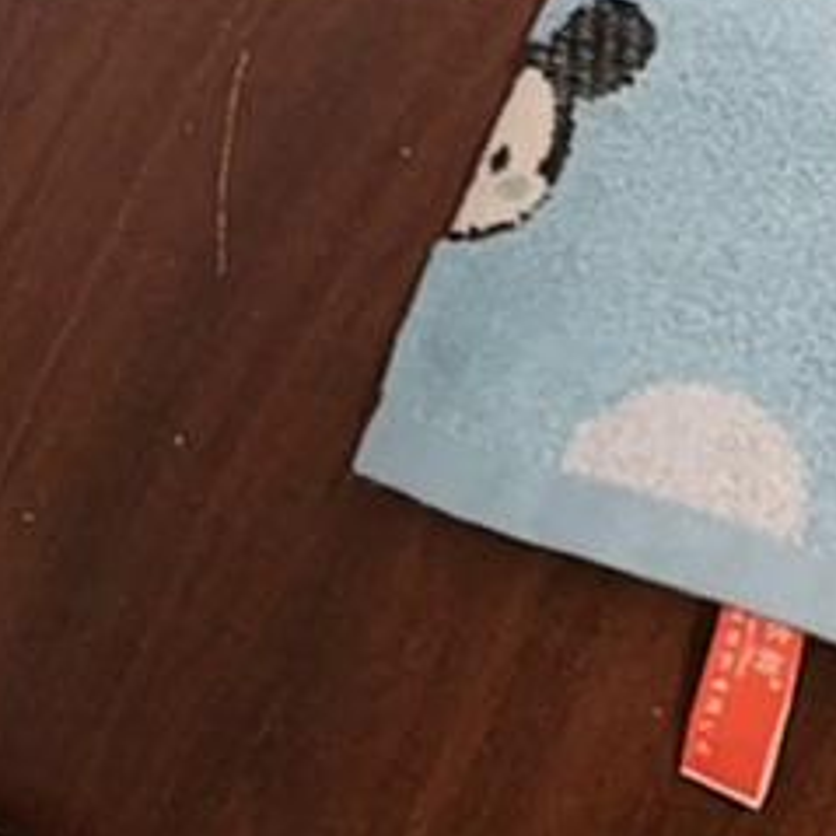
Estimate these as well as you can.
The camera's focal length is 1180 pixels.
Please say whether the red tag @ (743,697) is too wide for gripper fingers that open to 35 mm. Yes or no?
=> no
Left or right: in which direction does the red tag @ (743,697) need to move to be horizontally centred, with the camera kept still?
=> left
